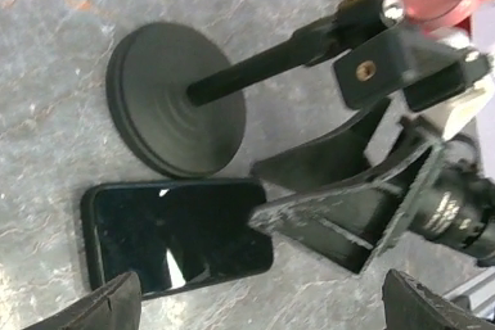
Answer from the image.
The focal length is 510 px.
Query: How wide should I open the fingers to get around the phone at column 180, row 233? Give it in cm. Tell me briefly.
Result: Width-wise, the phone at column 180, row 233 comes in at 7.3 centimeters.
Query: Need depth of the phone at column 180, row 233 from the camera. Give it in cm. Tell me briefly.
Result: In camera coordinates, the phone at column 180, row 233 has a depth of 34.0 centimeters.
